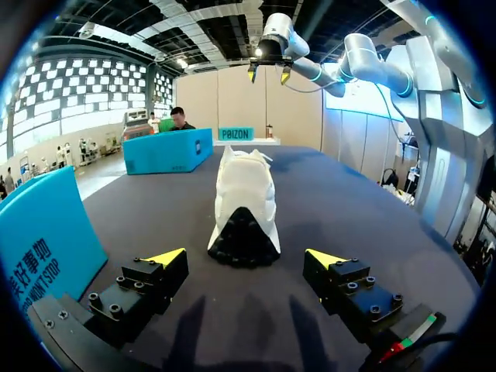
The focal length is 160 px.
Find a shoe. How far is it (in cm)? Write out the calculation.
Pixel: (245, 238)
Endpoints: (214, 203), (275, 211)
Apparent size = √((275 - 214)² + (211 - 203)²) = 62 px
Real size ≈ 6.6 cm
Distance = focal length × real size / apparent size = 160 × 6.6 / 62 = 17.0 cm
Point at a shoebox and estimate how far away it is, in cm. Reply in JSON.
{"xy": [176, 151], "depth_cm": 50.7}
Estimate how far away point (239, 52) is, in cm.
457.6
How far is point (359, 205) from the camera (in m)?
0.31
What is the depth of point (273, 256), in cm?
18.2
